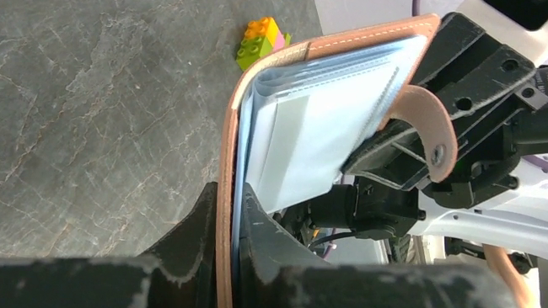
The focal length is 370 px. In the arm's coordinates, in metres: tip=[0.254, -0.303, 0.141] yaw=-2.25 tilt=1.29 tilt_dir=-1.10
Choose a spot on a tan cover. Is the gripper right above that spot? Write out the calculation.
Tan cover: pixel (417, 108)
Going straight down, the gripper lands at: (55, 197)
Gap right in the image ≈ 0.063 m
Gap up in the image ≈ 0.038 m
Image right, in the arm's axes = (cos(yaw), sin(yaw)) = (cos(-2.25), sin(-2.25)) = (-0.628, -0.778)
Image up, in the arm's axes = (-sin(yaw), cos(yaw)) = (0.778, -0.628)
Move = gap right · image right + gap up · image up = 0.063 · (-0.628, -0.778) + 0.038 · (0.778, -0.628) = (-0.010, -0.073) m
Target = tip + move = (0.254, -0.303) + (-0.010, -0.073) = (0.244, -0.376) m
Length of the move = √((-0.010)² + (-0.073)²) = 0.074 m
Lined up (within 0.02 m)? 0.074 ≥ 0.02, so no
